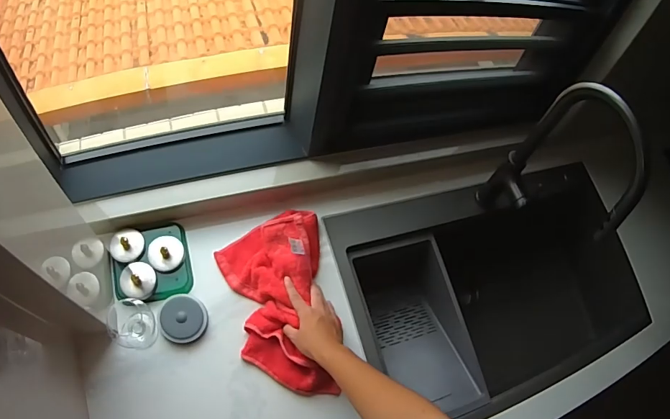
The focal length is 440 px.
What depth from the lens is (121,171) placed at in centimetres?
78.9

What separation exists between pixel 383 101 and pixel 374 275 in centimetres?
46.3

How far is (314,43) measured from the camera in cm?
63.7

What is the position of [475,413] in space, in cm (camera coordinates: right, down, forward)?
(28.2, 39.6, 76.7)

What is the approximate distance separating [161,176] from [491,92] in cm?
72.1

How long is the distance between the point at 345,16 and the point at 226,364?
1.929ft

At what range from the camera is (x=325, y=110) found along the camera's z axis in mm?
740

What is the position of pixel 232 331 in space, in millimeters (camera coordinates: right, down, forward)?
(-176, 214, 738)

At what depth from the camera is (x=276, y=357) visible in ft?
2.350

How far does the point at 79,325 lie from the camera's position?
60.0cm

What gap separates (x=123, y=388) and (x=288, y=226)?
1.386 feet

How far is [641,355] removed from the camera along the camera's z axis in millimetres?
1711

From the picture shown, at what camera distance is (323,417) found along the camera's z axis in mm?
695

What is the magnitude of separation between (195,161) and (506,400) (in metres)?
0.776

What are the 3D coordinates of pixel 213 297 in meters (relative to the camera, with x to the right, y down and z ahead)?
(-0.217, 0.160, 0.765)

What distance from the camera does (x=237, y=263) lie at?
791 millimetres

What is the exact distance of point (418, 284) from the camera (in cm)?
105.1
